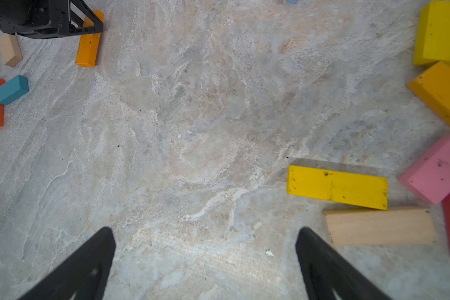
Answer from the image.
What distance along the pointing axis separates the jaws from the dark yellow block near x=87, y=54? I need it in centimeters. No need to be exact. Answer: approximately 27 cm
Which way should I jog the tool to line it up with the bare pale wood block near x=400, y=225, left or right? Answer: right
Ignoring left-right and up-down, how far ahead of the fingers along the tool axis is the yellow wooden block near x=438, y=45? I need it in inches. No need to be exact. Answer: approximately 6 in
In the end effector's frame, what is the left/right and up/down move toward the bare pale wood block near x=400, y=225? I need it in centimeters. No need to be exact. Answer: right 19 cm; down 8 cm
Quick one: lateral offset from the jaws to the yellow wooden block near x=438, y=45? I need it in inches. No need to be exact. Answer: right 9 in
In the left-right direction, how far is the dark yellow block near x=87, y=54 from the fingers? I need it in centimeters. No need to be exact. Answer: left 20 cm
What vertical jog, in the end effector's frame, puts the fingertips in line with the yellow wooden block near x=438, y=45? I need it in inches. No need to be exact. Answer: up 3 in
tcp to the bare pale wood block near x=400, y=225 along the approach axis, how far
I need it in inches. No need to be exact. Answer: approximately 3 in
